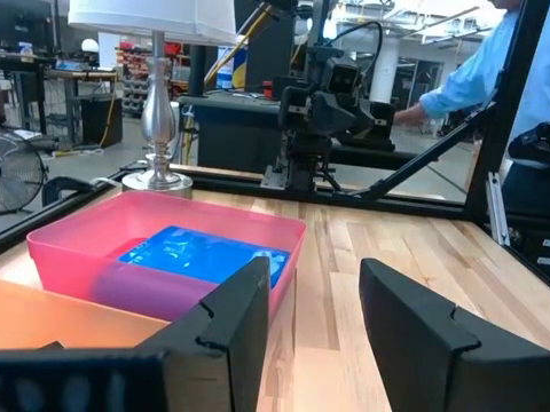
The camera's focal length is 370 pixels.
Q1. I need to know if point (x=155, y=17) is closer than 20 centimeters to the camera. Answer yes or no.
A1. no

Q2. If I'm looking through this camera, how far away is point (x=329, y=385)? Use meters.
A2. about 0.263 meters

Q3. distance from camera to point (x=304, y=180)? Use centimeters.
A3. about 62.6 centimeters

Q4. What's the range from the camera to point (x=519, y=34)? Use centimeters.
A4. about 58.4 centimeters

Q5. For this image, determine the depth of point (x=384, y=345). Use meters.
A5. about 0.086 meters

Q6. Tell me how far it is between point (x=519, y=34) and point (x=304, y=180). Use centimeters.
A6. about 41.7 centimeters

